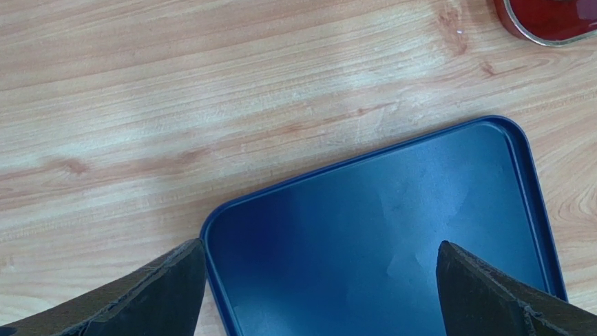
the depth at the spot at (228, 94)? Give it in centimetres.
23.5
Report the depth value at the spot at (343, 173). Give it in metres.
0.241
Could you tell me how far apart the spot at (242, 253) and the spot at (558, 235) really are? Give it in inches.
7.3
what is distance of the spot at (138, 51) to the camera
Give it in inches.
9.1
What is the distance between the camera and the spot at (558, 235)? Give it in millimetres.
256
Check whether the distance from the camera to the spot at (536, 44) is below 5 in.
nope
